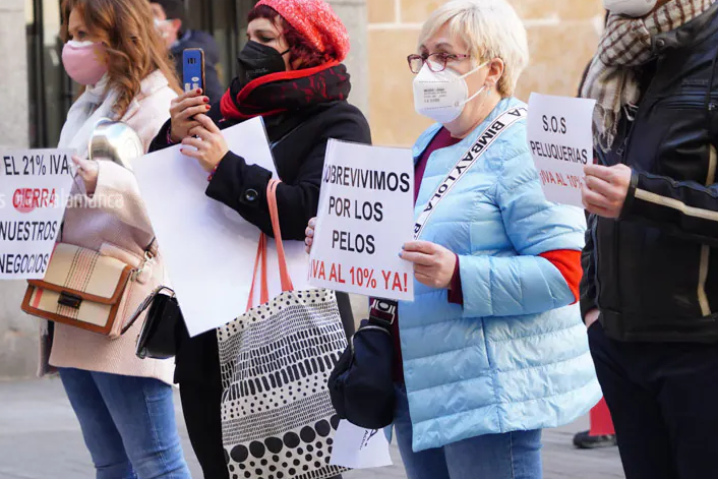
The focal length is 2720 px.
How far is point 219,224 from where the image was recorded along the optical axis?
728 cm

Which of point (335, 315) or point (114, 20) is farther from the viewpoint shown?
point (114, 20)

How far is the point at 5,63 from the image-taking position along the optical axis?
17.1 meters

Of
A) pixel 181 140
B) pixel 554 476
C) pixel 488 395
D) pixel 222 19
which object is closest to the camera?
pixel 488 395

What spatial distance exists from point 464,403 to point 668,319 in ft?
2.46

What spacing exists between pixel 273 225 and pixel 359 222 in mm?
827

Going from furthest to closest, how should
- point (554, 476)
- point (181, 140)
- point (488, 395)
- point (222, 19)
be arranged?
point (222, 19), point (554, 476), point (181, 140), point (488, 395)

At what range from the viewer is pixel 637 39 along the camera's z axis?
18.9 ft

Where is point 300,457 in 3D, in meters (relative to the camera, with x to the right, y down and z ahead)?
(-0.15, 0.55, 6.92)

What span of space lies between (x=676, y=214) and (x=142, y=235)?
309 cm

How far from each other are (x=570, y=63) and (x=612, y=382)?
13.3m

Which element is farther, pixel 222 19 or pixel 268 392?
pixel 222 19

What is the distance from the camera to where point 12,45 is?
17181mm

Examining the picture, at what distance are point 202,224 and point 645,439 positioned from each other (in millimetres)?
1857

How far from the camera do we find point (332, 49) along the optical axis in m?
7.30

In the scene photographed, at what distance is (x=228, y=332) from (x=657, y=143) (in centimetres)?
179

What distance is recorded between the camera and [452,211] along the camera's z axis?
6355mm

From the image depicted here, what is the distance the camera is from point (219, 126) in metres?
7.48

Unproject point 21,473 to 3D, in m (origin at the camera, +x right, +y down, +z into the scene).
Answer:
(-1.53, 1.06, 12.37)

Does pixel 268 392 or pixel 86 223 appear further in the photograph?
pixel 86 223

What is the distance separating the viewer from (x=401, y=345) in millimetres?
6409

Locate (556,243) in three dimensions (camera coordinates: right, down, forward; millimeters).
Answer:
(455, 9, 6258)

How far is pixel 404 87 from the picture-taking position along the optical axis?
60.8 feet
